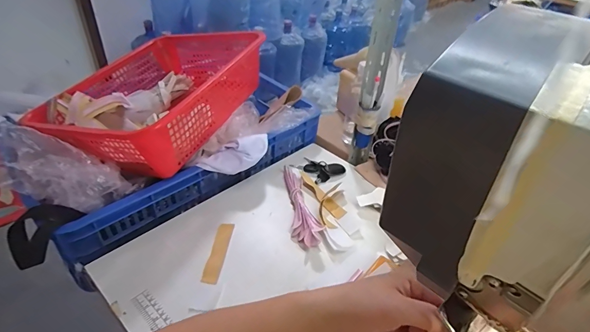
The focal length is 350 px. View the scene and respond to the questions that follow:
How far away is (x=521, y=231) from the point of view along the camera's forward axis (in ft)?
0.516

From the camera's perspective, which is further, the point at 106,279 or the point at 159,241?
the point at 159,241

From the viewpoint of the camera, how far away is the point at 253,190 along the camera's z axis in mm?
700

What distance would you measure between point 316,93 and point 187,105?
6.661 ft

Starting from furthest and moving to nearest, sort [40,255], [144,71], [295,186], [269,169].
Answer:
[144,71]
[269,169]
[295,186]
[40,255]

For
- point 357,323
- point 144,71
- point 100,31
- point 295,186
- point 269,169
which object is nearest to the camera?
point 357,323

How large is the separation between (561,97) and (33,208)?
2.098 ft

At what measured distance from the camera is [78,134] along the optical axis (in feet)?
1.815

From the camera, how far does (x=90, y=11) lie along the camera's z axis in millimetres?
1972

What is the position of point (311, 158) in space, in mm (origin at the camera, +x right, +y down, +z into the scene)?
(38, -16, 799)

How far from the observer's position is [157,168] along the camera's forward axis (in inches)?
22.64

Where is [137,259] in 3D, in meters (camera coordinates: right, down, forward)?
(-0.246, 0.146, 0.552)

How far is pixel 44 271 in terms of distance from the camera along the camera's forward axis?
1408 millimetres

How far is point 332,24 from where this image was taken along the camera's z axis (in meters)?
2.766

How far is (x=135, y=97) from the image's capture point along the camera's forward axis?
734 mm

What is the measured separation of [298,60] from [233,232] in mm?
2056

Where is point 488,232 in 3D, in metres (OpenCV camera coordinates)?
(0.094, 0.032, 0.169)

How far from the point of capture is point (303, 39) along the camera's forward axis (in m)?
2.441

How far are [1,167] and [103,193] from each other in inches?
5.60

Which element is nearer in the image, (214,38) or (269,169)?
(269,169)

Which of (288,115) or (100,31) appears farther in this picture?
(100,31)

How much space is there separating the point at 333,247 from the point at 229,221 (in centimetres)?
19.0

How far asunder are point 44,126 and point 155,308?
0.355 m
